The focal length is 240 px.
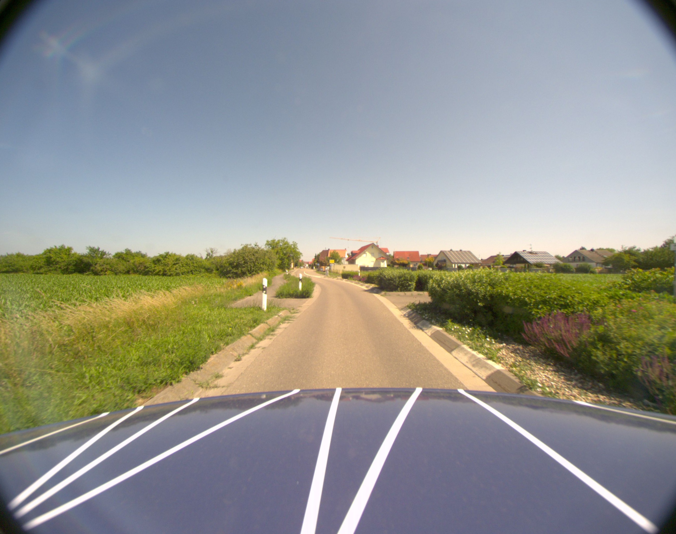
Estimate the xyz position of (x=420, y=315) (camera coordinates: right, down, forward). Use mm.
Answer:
(2399, 1345, 7029)

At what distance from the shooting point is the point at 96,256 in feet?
179

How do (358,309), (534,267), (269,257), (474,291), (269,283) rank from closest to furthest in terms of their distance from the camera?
(474,291) < (358,309) < (269,283) < (269,257) < (534,267)

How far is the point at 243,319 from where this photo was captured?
6.76 meters

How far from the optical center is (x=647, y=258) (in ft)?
211

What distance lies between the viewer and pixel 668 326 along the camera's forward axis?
3288 mm

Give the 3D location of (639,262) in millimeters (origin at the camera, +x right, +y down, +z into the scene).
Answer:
(82633, -1868, 65294)

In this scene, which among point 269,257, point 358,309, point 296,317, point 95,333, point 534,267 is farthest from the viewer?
point 534,267

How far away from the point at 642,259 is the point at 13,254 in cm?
17418

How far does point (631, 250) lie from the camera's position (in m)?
69.1

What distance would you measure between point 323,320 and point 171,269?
52.3 meters

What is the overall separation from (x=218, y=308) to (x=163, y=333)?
10.9 ft

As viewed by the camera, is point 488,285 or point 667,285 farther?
point 667,285

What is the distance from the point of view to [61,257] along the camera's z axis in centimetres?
5612

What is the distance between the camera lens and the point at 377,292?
14070 millimetres

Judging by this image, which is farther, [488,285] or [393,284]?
[393,284]

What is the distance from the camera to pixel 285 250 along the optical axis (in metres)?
67.4

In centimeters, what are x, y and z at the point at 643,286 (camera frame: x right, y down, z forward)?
(1558, 88, 1219)

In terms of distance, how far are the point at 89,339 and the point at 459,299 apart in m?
7.41

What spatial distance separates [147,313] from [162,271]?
5233cm

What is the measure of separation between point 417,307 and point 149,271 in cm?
5885

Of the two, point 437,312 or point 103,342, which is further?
point 437,312

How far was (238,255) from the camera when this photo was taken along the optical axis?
149 ft
